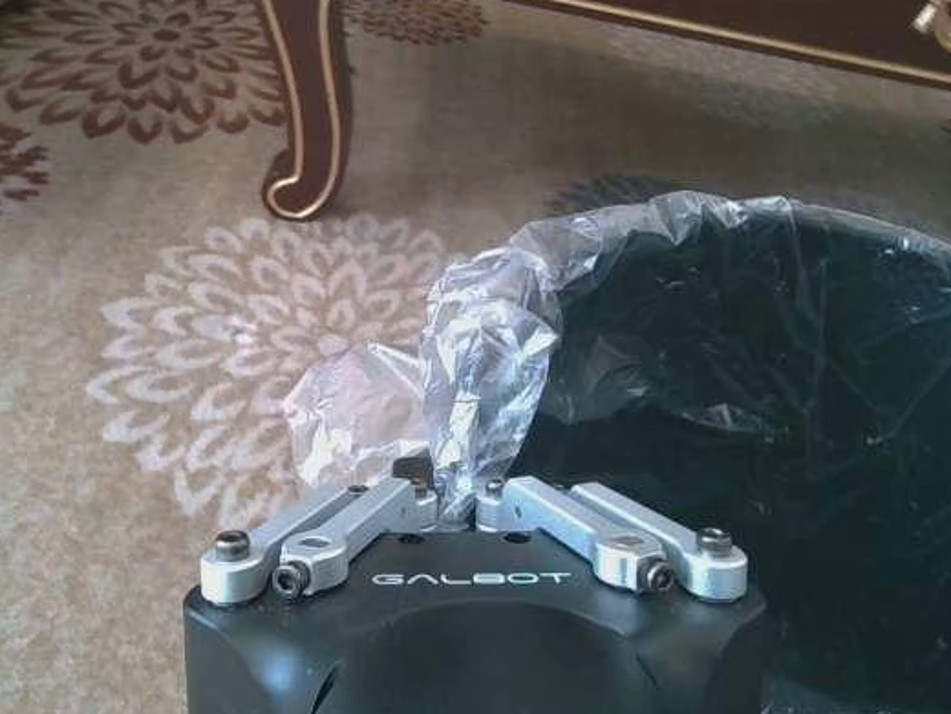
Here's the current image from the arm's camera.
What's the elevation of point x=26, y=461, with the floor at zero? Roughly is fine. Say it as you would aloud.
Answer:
Zero inches
